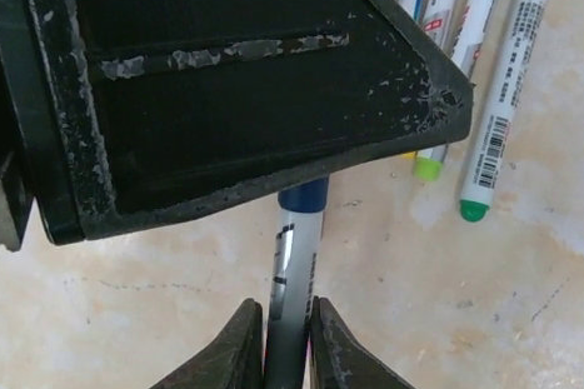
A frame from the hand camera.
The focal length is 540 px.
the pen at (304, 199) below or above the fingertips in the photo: above
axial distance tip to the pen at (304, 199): 1.3 cm
